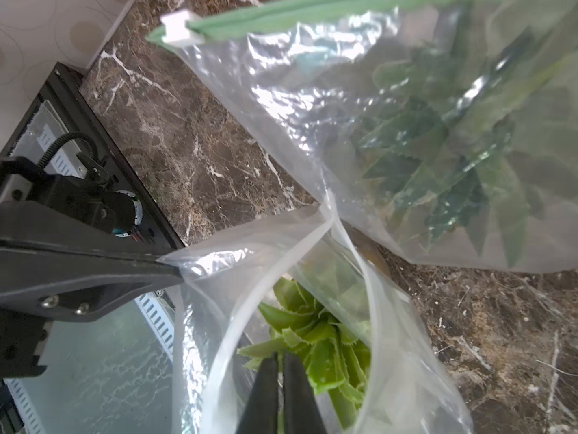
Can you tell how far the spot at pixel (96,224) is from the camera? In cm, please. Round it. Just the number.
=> 18
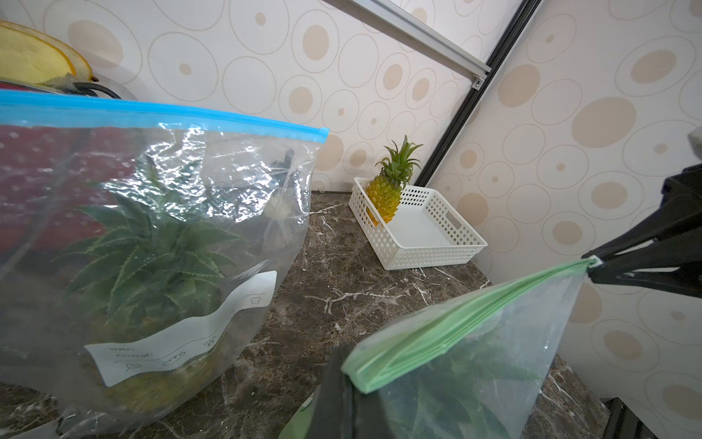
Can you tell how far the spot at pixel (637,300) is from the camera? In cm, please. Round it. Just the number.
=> 53
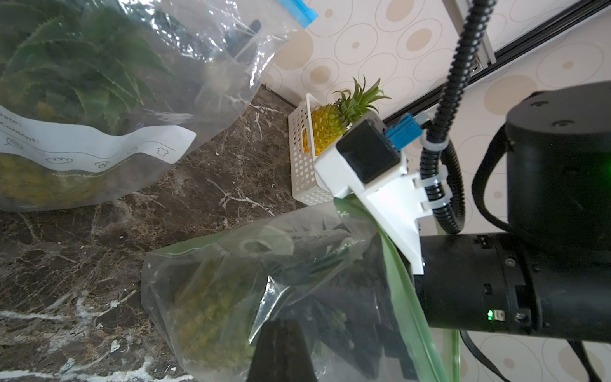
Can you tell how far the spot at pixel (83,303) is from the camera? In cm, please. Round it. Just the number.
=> 25
